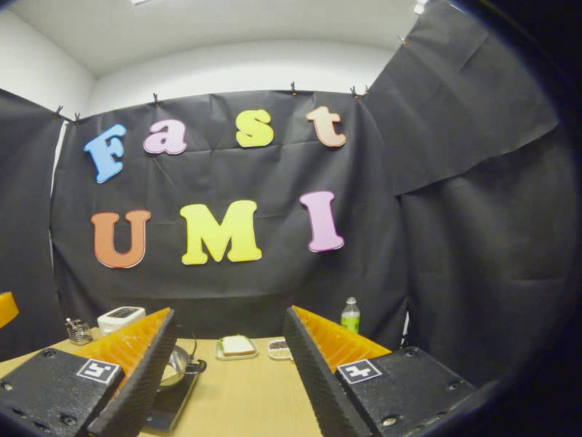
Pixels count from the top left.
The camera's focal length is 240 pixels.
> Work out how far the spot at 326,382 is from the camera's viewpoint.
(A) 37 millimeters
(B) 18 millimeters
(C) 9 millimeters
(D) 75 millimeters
D
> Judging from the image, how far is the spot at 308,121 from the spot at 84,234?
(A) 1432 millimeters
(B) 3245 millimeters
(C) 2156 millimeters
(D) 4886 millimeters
A
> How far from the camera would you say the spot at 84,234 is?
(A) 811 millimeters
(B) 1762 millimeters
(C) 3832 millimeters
A
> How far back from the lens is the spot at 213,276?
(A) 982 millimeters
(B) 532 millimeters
A
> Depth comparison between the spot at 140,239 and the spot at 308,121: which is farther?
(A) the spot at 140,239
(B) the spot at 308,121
B
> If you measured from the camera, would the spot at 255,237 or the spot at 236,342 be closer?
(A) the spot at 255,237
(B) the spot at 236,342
B
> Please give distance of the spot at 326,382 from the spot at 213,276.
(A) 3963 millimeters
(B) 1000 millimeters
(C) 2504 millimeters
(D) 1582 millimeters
B
